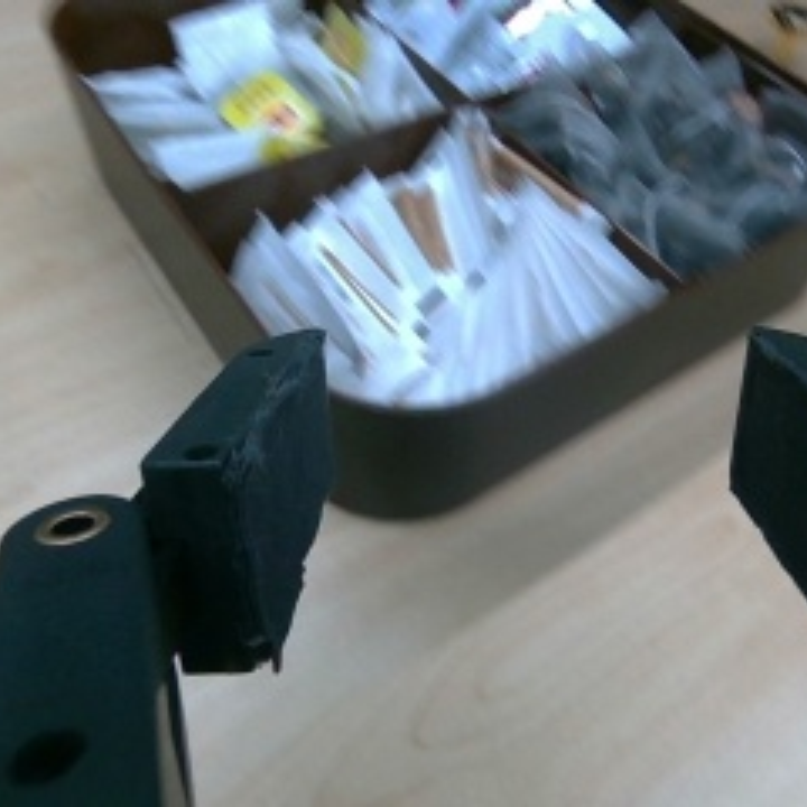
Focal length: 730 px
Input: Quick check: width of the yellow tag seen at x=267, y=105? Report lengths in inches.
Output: 1.3in
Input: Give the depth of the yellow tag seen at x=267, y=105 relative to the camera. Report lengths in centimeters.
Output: 28.2cm
